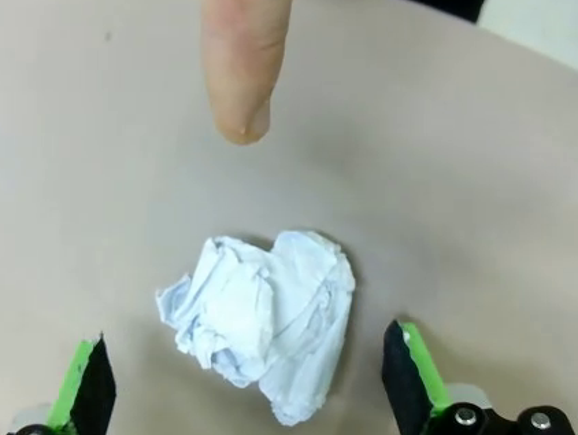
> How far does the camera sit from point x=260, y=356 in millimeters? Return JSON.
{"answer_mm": 126}
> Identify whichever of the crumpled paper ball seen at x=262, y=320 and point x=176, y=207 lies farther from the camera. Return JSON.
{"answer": "point x=176, y=207"}
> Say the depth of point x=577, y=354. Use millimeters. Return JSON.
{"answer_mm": 142}
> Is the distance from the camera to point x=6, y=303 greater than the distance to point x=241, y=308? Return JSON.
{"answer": true}
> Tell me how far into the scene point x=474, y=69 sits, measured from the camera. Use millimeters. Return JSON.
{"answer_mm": 155}
